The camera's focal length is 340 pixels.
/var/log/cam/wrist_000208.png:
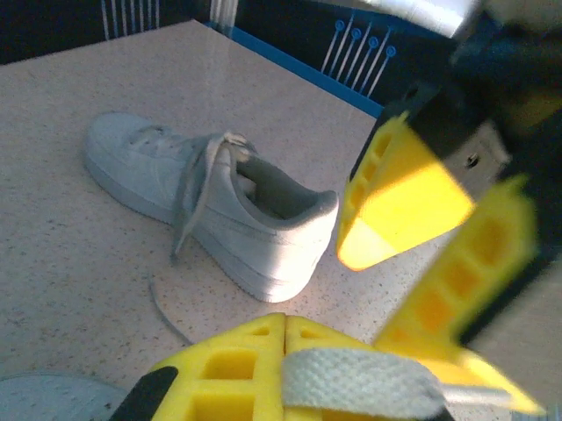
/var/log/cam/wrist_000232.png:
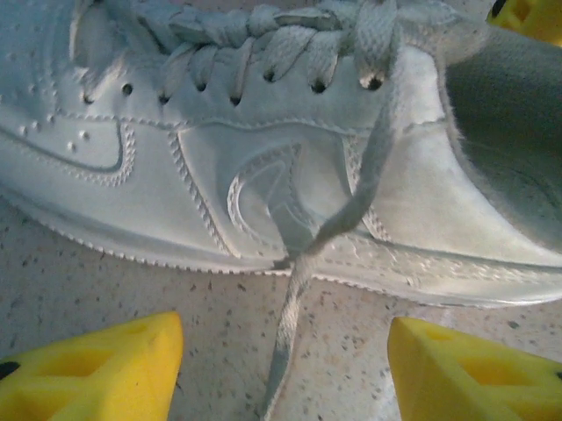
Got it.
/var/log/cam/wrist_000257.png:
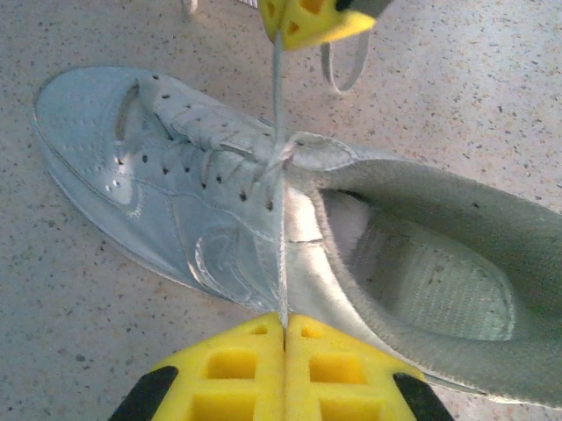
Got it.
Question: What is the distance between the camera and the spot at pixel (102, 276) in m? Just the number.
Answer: 0.203

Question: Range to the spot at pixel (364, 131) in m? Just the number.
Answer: 0.226

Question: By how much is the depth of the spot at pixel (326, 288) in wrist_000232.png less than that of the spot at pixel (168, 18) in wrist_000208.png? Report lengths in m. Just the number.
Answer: 0.483

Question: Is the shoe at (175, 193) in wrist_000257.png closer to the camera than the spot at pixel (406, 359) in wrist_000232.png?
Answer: no

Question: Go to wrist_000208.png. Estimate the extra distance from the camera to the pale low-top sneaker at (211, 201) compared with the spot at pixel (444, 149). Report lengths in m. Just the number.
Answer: 0.151

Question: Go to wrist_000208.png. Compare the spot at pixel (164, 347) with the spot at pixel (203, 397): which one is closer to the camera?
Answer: spot at pixel (203, 397)

